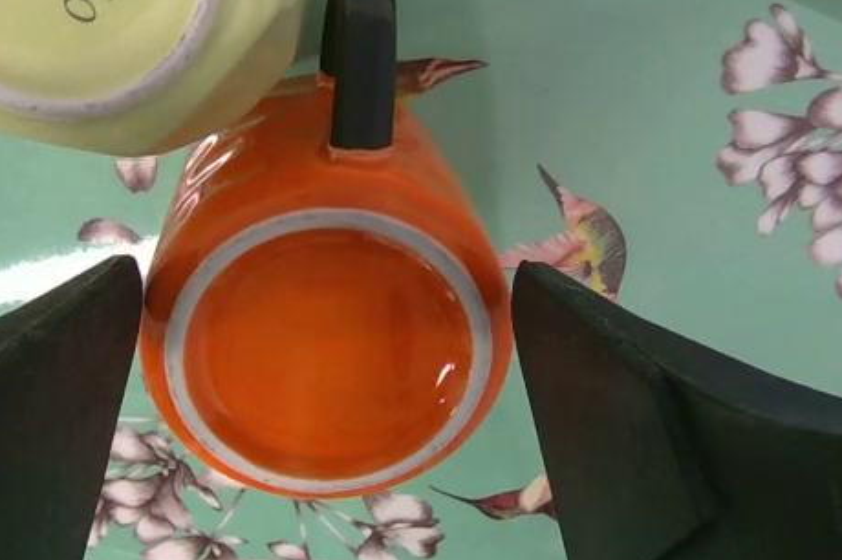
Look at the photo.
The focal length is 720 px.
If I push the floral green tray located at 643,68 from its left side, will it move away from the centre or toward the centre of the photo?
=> Away from the centre
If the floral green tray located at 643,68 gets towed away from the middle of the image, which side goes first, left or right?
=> Right
